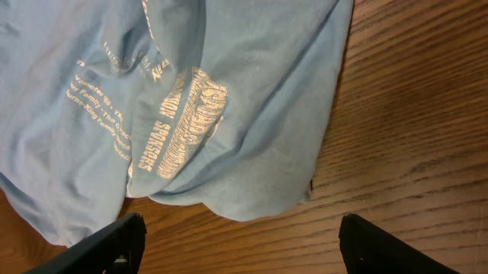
Shift the hand to face the cloth at pixel x=166, y=94: how much over and up or down in cm?
Correction is 5.6 cm to the left and 2.3 cm up.
how far do I still have to push forward to be even with the cloth at pixel x=166, y=94
Measure in cm.
Approximately 10.6 cm.
